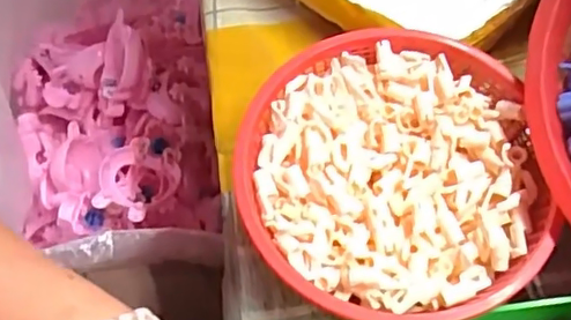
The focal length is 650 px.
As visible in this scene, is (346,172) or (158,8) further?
(158,8)

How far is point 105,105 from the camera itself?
1.949ft

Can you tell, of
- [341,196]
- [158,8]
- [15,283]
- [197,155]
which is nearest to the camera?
[15,283]

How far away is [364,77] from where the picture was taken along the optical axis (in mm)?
299

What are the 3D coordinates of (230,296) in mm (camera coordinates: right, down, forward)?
(-25, 61, 297)

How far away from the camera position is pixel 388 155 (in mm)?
288

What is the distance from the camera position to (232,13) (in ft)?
1.22

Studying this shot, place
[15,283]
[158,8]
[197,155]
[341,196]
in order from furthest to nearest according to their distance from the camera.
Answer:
[158,8] → [197,155] → [341,196] → [15,283]

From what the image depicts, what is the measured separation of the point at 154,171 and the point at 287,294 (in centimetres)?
28.6

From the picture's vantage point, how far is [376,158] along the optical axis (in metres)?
0.29

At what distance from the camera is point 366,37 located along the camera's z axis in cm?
30.3

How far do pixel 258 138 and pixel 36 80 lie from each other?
0.47m

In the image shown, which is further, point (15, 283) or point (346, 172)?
point (346, 172)

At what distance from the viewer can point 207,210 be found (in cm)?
55.8

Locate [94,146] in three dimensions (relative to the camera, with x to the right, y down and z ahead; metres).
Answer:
(-0.177, -0.013, 0.614)

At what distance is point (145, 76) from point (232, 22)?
9.22 inches

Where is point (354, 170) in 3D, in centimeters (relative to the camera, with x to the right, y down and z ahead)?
(3.0, 0.5, 28.5)

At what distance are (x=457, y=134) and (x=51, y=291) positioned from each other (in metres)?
0.18

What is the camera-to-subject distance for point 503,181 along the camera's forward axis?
27.9 cm

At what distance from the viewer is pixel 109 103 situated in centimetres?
59.0

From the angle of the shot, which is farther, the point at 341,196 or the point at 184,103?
the point at 184,103

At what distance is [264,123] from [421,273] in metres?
0.10

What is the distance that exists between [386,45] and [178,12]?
42.1 centimetres
